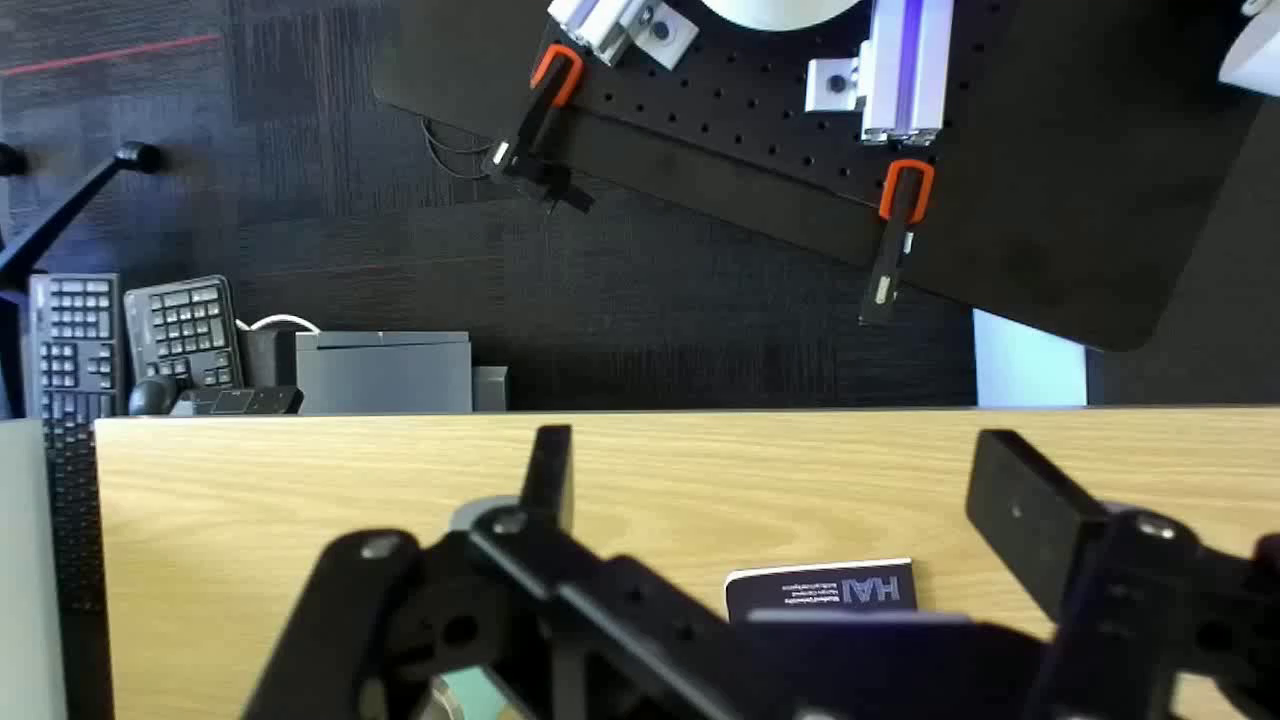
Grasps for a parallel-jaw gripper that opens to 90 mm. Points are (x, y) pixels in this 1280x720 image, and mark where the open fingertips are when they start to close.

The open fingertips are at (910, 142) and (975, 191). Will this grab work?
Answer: No

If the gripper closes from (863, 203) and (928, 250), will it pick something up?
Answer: Yes

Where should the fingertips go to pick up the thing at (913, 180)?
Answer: [[862, 236], [920, 247]]

